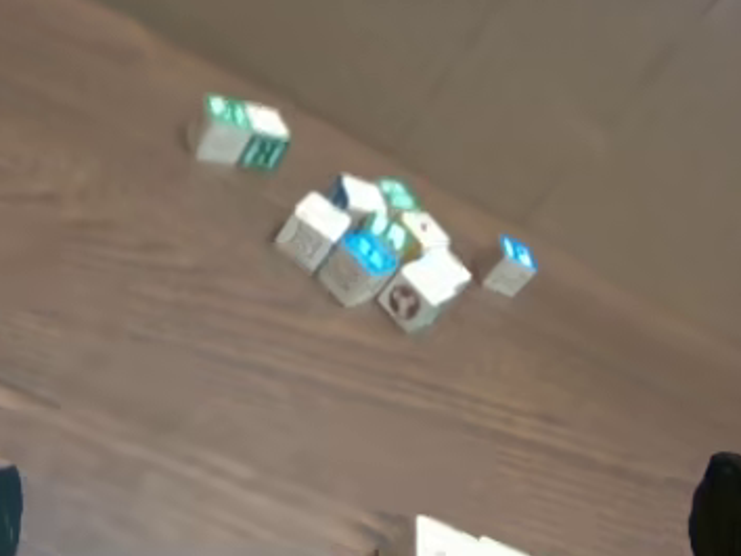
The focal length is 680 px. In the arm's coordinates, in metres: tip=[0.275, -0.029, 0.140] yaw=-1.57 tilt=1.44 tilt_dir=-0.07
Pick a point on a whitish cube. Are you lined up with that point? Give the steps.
Whitish cube: at (428, 554)
Spot straight below the gripper: below the image
Gap right in the image ≈ 0.113 m
Gap up in the image ≈ 0.088 m
Image right, in the arm's axes = (cos(yaw), sin(yaw)) = (cos(-1.57), sin(-1.57)) = (0.001, -1.000)
Image up, in the arm's axes = (-sin(yaw), cos(yaw)) = (1.000, 0.001)
Move = gap right * image right + gap up * image up = 0.113 * (0.001, -1.000) + 0.088 * (1.000, 0.001) = (0.088, -0.113) m
Goal = tip + move = (0.275, -0.029) + (0.088, -0.113) = (0.363, -0.142) m
Length of the move = sqrt(0.088^2 + (-0.113)^2) = 0.143 m
Lined up (within 0.02 m)? 0.143 >= 0.02, so no
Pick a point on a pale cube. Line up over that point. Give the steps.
Pale cube: at (428, 283)
Spot straight below the gripper: below the image
Gap right in the image ≈ 0.136 m
Gap up in the image ≈ 0.271 m
Image right, in the arm's axes = (cos(yaw), sin(yaw)) = (cos(-1.57), sin(-1.57)) = (0.001, -1.000)
Image up, in the arm's axes = (-sin(yaw), cos(yaw)) = (1.000, 0.001)
Move = gap right * image right + gap up * image up = 0.136 * (0.001, -1.000) + 0.271 * (1.000, 0.001) = (0.271, -0.136) m
Goal = tip + move = (0.275, -0.029) + (0.271, -0.136) = (0.546, -0.165) m
Length of the move = sqrt(0.271^2 + (-0.136)^2) = 0.303 m
Lined up already (within 0.02 m)? 0.303 >= 0.02, so no
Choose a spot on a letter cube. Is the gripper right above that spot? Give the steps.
Letter cube: at (317, 226)
Spot straight below the gripper: below the image
Gap right in the image ≈ 0.059 m
Gap up in the image ≈ 0.277 m
Image right, in the arm's axes = (cos(yaw), sin(yaw)) = (cos(-1.57), sin(-1.57)) = (0.001, -1.000)
Image up, in the arm's axes = (-sin(yaw), cos(yaw)) = (1.000, 0.001)
Move = gap right * image right + gap up * image up = 0.059 * (0.001, -1.000) + 0.277 * (1.000, 0.001) = (0.277, -0.059) m
Goal = tip + move = (0.275, -0.029) + (0.277, -0.059) = (0.552, -0.088) m
Length of the move = sqrt(0.277^2 + (-0.059)^2) = 0.283 m
Lined up (within 0.02 m)? 0.283 >= 0.02, so no
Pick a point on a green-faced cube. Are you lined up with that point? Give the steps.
Green-faced cube: at (237, 136)
Spot straight below the gripper: below the image
Gap right in the image ≈ 0.001 m
Gap up in the image ≈ 0.348 m
Image right, in the arm's axes = (cos(yaw), sin(yaw)) = (cos(-1.57), sin(-1.57)) = (0.001, -1.000)
Image up, in the arm's axes = (-sin(yaw), cos(yaw)) = (1.000, 0.001)
Move = gap right * image right + gap up * image up = 0.001 * (0.001, -1.000) + 0.348 * (1.000, 0.001) = (0.348, -0.001) m
Goal = tip + move = (0.275, -0.029) + (0.348, -0.001) = (0.623, -0.030) m
Length of the move = sqrt(0.348^2 + (-0.001)^2) = 0.348 m
Lined up (within 0.02 m)? 0.348 >= 0.02, so no
